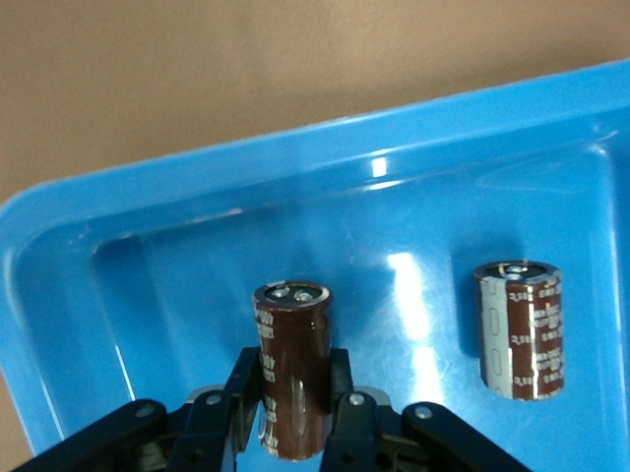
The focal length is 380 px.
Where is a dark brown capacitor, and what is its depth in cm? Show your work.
Pixel: (291, 309)
Edges: (263, 370), (329, 370)
Size in the image = 329 - 263 = 66 px
Physical size ≈ 2.3 cm
Depth = focal length · physical size / size in the image = 380 · 2.3 / 66 = 13.2 cm
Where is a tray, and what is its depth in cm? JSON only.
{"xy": [134, 265], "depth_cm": 15.6}
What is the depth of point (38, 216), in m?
0.123
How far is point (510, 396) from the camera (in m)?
0.140
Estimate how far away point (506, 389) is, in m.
0.141
